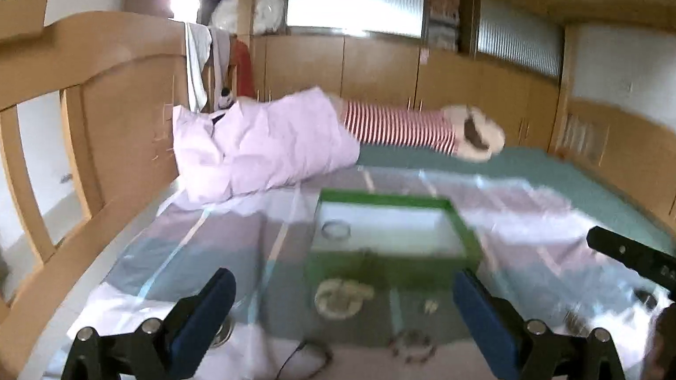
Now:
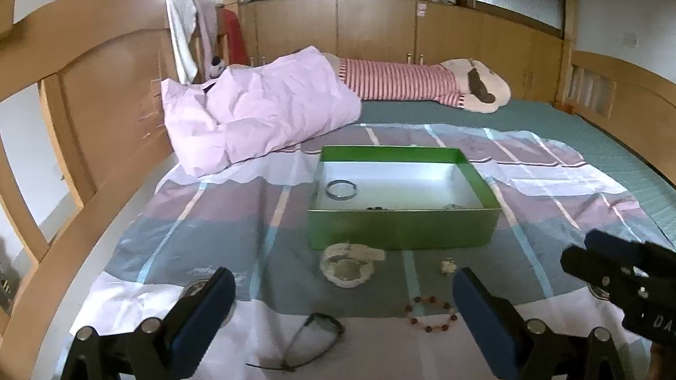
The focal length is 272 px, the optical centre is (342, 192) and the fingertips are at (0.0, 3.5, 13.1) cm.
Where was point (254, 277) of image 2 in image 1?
[252, 304]
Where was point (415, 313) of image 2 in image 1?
[398, 345]
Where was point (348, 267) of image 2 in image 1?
[339, 301]
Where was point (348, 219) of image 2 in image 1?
[341, 257]
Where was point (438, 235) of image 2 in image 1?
[423, 278]
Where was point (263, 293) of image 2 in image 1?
[260, 319]
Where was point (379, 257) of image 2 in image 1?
[368, 294]
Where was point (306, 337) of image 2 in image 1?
[298, 360]
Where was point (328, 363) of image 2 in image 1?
out of view
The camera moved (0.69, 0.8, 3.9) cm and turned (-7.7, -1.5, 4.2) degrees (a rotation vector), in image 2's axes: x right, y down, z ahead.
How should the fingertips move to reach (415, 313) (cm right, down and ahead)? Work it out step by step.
In image 1: (398, 345)
Lens distortion: too large to triangulate
Estimated depth ≈ 29.0 cm
Right of the camera ≈ 8.6 cm
Down from the camera ≈ 14.3 cm
From the fingertips = (right, down, depth) - fingertips = (8.6, 14.3, 29.0) - (0.0, 3.5, 13.1) = (8.6, 10.8, 15.9) cm
Between the fingers? no
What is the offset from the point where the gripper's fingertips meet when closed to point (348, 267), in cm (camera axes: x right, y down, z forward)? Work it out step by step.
In image 1: (339, 301)
Lens distortion: small
With the camera's turn undone = (339, 301) rotated by (7.7, 1.5, -4.2) degrees = (352, 260)
Parallax in y = 260 - 267 = -7 px, too small to triangulate
Estimated depth ≈ 32.2 cm
Right of the camera ≈ 0.8 cm
Down from the camera ≈ 9.1 cm
From the fingertips = (right, down, depth) - fingertips = (0.8, 9.1, 32.2) - (0.0, 3.5, 13.1) = (0.8, 5.6, 19.1) cm
Between the fingers? no
